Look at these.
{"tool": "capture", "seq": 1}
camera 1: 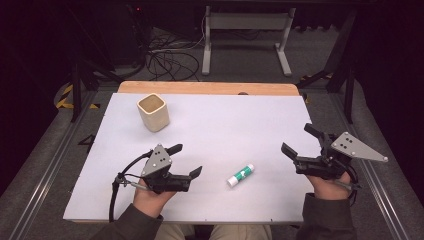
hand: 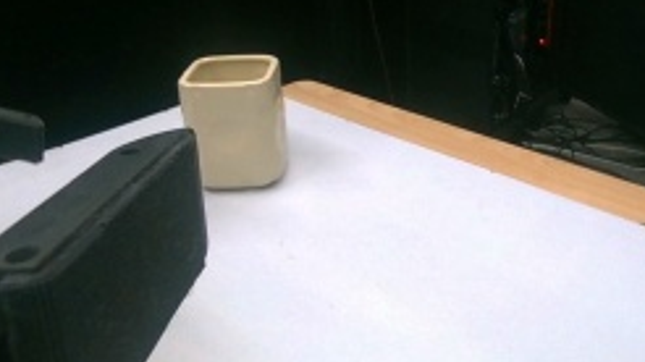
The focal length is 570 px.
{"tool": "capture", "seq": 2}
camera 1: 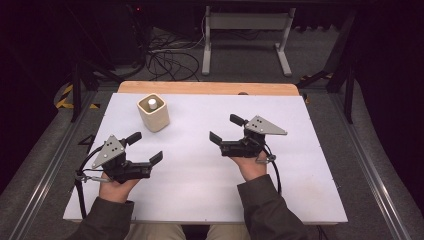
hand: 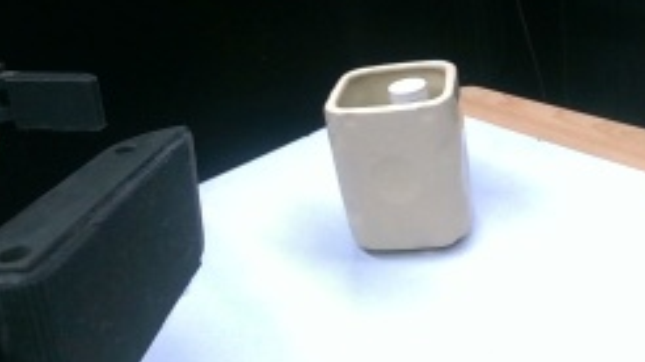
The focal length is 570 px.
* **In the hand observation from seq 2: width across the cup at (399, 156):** 0.083 m
